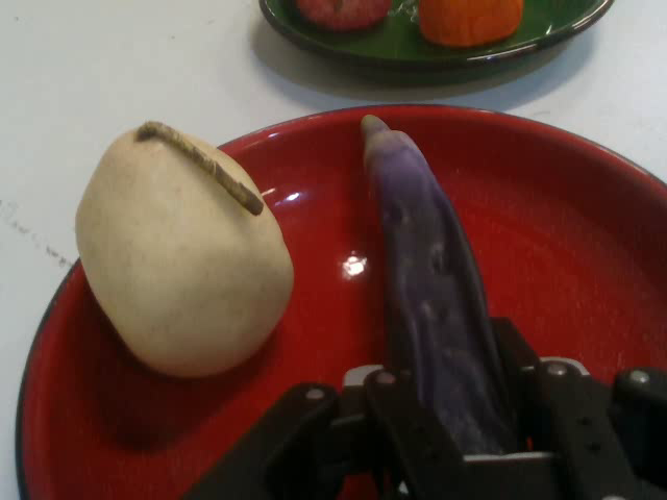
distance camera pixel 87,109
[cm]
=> About 38 centimetres
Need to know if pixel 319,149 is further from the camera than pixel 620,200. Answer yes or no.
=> Yes
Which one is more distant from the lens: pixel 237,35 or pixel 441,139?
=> Pixel 237,35
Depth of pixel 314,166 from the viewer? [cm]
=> About 30 centimetres
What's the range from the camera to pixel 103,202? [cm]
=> About 19 centimetres
